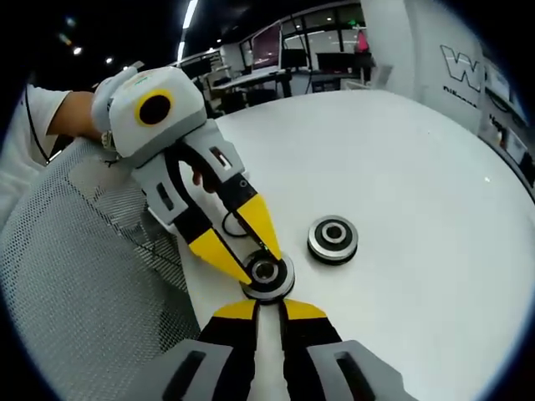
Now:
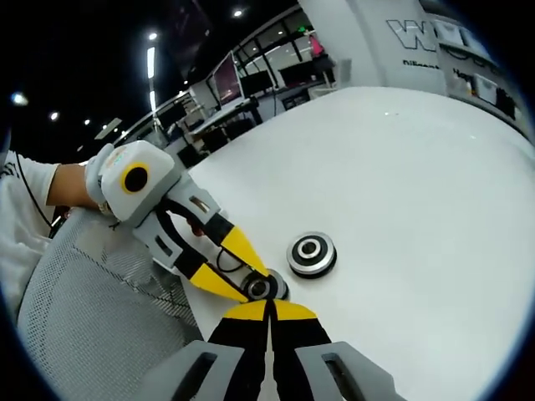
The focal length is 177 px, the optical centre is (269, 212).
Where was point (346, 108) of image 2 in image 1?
[380, 108]
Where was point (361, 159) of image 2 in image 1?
[391, 161]
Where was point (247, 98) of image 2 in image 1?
[282, 69]
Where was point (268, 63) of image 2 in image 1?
[308, 44]
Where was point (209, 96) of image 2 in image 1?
[238, 59]
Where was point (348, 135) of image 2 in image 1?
[380, 134]
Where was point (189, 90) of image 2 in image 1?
[220, 49]
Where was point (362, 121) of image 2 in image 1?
[395, 126]
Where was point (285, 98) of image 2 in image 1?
[315, 81]
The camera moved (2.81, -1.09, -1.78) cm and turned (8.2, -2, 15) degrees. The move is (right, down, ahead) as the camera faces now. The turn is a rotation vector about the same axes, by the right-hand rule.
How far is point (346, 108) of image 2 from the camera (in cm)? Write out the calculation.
Match in image 1: (380, 108)
Lens distortion: too large to triangulate
Depth by eye ≈ 46.7 cm
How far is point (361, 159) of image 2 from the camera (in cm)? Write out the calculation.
Match in image 1: (391, 161)
Lens distortion: too large to triangulate
Depth by eye ≈ 24.1 cm
